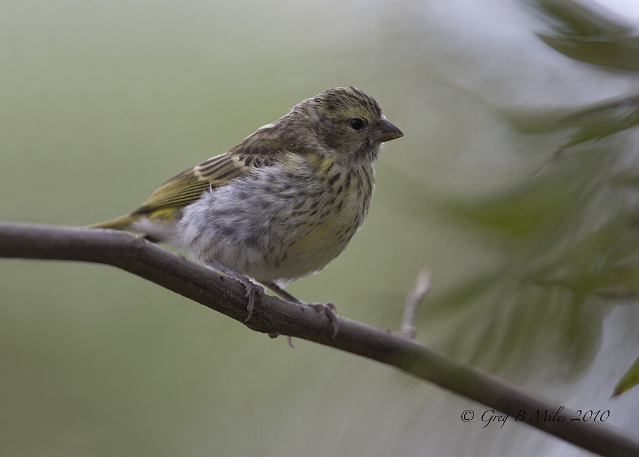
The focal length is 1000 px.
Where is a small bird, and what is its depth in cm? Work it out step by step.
Location: (275, 196)
Edge pixels: (93, 227), (397, 129)
Apparent size = √((397 − 93)² + (227 − 129)²) = 319 px
Physical size ≈ 11.4 cm
Distance = focal length × physical size ÷ apparent size = 1000 × 11.4 ÷ 319 = 35.7 cm
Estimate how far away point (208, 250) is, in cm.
35.4
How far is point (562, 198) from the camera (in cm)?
20.0
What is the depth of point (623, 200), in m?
0.199
